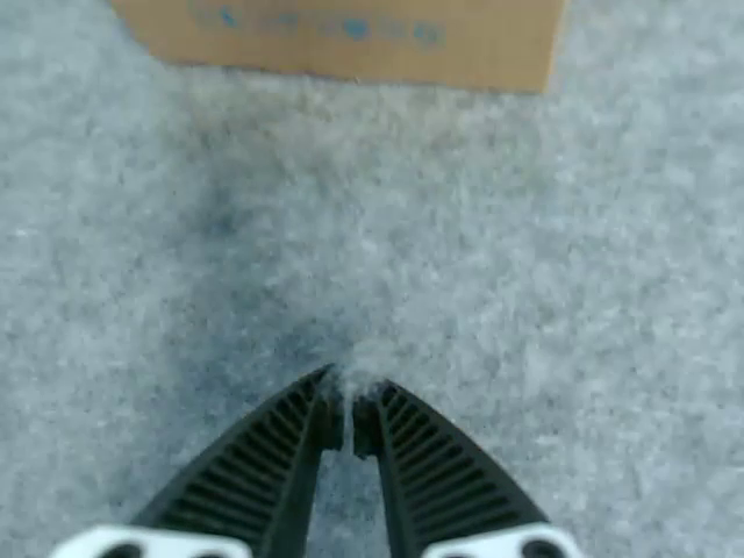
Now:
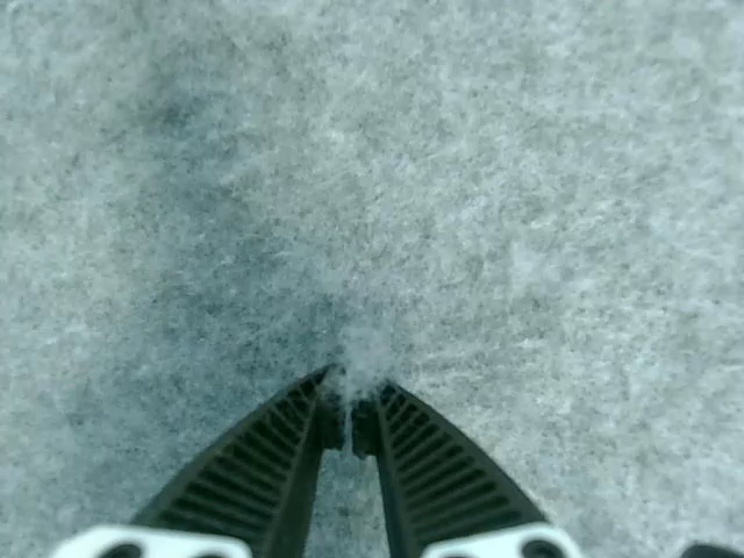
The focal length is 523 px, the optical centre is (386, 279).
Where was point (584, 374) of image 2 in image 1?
[597, 472]
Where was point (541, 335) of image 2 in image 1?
[554, 432]
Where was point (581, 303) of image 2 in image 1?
[592, 402]
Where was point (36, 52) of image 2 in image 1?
[113, 170]
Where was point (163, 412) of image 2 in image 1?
hidden
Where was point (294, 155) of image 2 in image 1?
[330, 260]
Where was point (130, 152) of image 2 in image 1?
[187, 256]
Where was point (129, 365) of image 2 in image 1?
[168, 449]
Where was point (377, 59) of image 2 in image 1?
[404, 181]
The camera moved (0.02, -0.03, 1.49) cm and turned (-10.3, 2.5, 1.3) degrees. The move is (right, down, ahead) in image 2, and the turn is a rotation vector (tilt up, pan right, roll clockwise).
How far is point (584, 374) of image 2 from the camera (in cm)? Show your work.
Same point in image 1: (597, 472)
Lens distortion: small
Corrected for the turn = (597, 472) rotated by (10.3, -2.5, -1.3) degrees = (565, 364)
Parallax in x = 565 - 584 = -19 px
Pixels from centre = 565 - 386 = 179 px
Depth = (focal length · move right - pixels from centre · move ahead) / parallax = (523 · 0.02 - 179 · 1.49) / (-19) = (10.46 - 266.71) / (-19) = -256.25 / (-19) = 13.5 cm
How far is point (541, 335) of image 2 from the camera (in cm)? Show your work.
Same point in image 1: (554, 432)
Lens distortion: small
Corrected for the turn = (554, 432) rotated by (10.3, -2.5, -1.3) degrees = (526, 329)
Parallax in x = 526 - 541 = -15 px
Pixels from centre = 526 - 386 = 140 px
Depth = (focal length · move right - pixels from centre · move ahead) / parallax = (523 · 0.02 - 140 · 1.49) / (-15) = (10.46 - 208.6) / (-15) = -198.14 / (-15) = 13.2 cm
